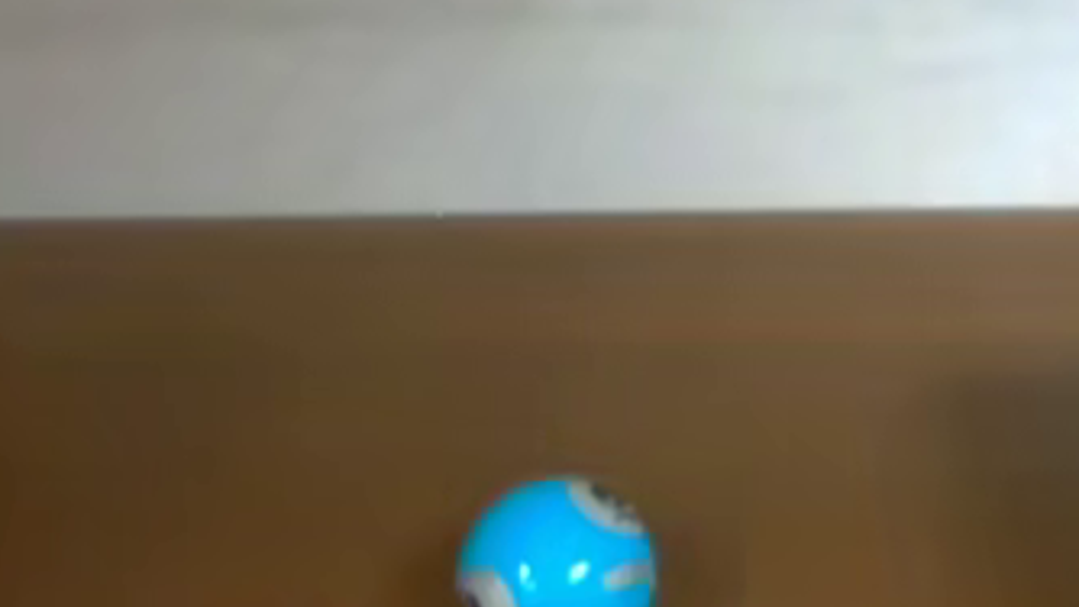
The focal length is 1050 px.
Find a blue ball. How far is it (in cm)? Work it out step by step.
Pixel: (560, 553)
Edge pixels: (460, 579), (654, 579)
Apparent size = 654 - 460 = 194 px
Actual size: about 5.6 cm
Distance from the camera = focal length * actual size / apparent size = 1050 * 5.6 / 194 = 30.3 cm
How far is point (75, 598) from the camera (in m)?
0.37
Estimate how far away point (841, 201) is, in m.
0.62
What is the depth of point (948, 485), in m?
0.40
